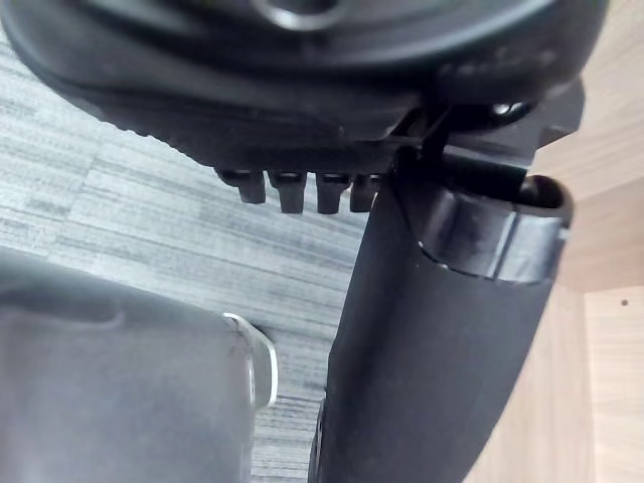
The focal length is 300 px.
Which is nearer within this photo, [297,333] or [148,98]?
[148,98]

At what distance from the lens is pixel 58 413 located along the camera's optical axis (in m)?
0.085

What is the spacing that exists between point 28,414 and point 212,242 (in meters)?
0.431

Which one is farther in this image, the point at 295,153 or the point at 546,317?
the point at 546,317

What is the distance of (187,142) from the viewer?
0.068 metres

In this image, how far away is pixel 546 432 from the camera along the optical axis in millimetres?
554

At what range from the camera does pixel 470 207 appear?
3.8cm

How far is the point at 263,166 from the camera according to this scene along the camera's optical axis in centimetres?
9.5

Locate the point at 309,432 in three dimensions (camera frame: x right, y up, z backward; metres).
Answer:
(-0.039, -0.272, -0.474)

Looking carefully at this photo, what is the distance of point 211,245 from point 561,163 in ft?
1.606

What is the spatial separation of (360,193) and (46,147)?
546 mm

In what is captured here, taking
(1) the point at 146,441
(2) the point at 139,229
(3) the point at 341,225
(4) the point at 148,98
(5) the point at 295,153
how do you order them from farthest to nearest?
(3) the point at 341,225 → (2) the point at 139,229 → (1) the point at 146,441 → (5) the point at 295,153 → (4) the point at 148,98

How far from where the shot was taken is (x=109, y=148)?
46.8 cm

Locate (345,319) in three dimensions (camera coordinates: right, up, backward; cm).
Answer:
(0.2, -1.3, -6.2)

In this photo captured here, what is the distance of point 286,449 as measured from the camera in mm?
457

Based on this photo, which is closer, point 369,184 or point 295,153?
point 295,153

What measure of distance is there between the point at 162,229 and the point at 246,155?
1.491 ft

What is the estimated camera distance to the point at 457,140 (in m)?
0.045

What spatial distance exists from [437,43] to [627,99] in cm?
36.4

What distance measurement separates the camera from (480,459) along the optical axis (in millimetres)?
500

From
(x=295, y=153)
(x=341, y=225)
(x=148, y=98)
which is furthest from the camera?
(x=341, y=225)

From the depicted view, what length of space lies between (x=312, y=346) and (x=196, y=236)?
0.260 m

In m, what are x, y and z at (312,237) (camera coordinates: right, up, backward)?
(-0.041, 0.037, -0.554)
